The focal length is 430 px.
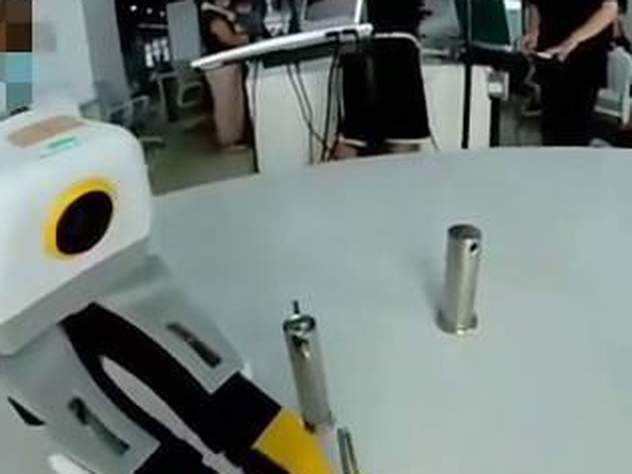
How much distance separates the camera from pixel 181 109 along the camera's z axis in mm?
4546

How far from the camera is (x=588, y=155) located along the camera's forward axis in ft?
1.865

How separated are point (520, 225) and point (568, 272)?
81 millimetres

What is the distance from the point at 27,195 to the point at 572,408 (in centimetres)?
24.7

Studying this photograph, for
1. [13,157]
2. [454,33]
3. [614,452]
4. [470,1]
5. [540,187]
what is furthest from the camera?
[454,33]

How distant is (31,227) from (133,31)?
212.08 inches

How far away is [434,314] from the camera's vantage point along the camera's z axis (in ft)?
0.859

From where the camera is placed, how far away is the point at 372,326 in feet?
0.845

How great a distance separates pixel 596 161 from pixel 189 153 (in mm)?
3736

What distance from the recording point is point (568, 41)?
1553 mm

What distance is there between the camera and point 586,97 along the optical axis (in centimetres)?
170.8

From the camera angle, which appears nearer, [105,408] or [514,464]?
[105,408]

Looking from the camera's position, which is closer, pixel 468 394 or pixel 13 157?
pixel 13 157

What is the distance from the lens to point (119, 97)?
166.54 inches

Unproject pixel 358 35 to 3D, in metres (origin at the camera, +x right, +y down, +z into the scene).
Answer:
(0.055, -0.291, 0.558)

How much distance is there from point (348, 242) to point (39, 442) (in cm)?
27.9

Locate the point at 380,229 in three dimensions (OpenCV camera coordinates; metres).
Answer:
(0.056, -0.007, 0.372)

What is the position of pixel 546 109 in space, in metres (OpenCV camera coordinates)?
(1.163, -0.714, 1.910)

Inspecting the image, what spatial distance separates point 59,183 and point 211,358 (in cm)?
8.5

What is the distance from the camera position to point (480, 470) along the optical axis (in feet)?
0.518

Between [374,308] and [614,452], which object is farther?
[374,308]

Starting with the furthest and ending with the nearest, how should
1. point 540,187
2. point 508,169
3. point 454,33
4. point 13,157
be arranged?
point 454,33 > point 508,169 > point 540,187 > point 13,157

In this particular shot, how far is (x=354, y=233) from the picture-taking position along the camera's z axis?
0.371 meters
